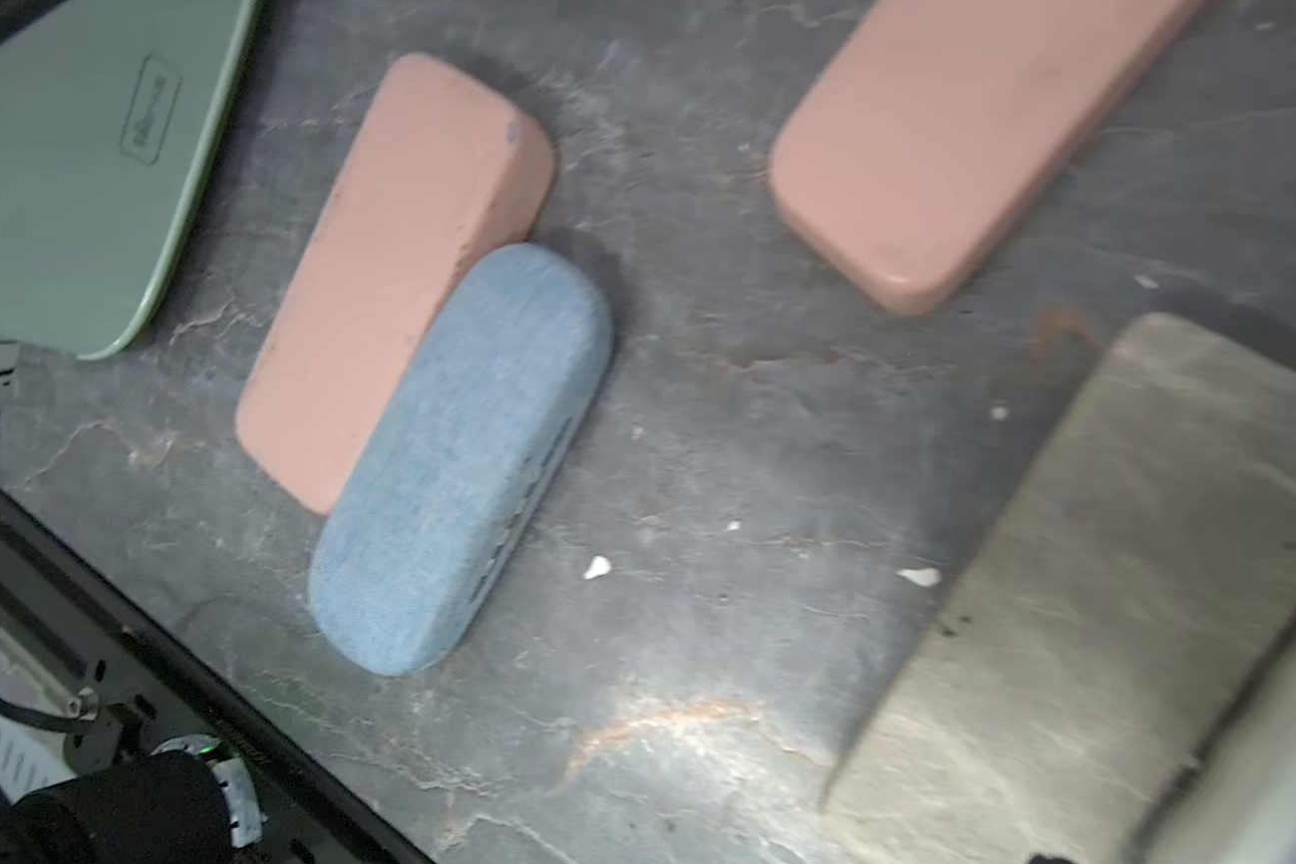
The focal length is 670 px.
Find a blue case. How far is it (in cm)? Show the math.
Location: (484, 415)
Edges: (351, 660), (567, 261)
Apparent span = sqrt((567 - 351)^2 + (660 - 261)^2) = 454 px
True span: about 15.7 cm
Depth = focal length * true span / apparent span = 670 * 15.7 / 454 = 23.2 cm
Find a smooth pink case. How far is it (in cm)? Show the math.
Location: (444, 178)
Edges: (297, 498), (487, 87)
Apparent span = sqrt((487 - 297)^2 + (498 - 87)^2) = 453 px
True span: about 16.1 cm
Depth = focal length * true span / apparent span = 670 * 16.1 / 453 = 23.8 cm
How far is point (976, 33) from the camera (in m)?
0.185
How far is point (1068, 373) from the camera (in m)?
0.204
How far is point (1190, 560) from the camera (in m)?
0.164
